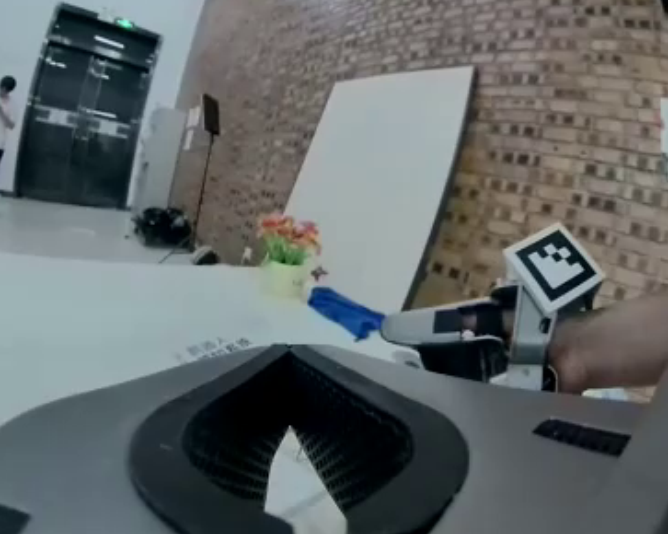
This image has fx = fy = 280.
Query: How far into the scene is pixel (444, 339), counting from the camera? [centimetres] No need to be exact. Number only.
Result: 24
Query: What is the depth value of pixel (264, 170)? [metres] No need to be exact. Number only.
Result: 2.18
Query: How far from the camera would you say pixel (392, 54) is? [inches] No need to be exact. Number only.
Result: 54
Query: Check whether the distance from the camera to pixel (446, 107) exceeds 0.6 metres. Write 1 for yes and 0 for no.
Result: 1
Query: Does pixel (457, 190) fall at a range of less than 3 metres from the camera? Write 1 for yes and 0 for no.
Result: 1
